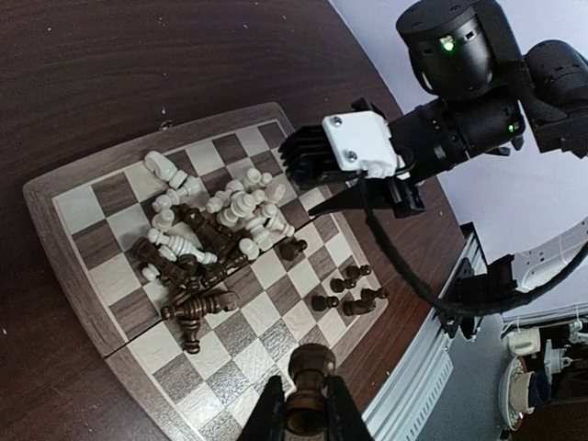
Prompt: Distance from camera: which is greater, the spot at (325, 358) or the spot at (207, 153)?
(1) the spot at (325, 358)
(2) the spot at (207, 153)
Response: (2)

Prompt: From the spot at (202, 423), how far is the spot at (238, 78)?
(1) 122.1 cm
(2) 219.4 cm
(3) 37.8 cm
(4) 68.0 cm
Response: (3)

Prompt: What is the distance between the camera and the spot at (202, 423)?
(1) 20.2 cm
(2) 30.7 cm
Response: (1)

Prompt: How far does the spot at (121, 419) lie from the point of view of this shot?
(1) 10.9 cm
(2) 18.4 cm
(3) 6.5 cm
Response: (2)

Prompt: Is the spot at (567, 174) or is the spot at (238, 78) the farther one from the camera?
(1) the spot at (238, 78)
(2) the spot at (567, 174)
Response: (2)

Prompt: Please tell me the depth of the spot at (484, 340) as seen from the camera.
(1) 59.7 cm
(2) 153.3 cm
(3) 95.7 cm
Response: (1)

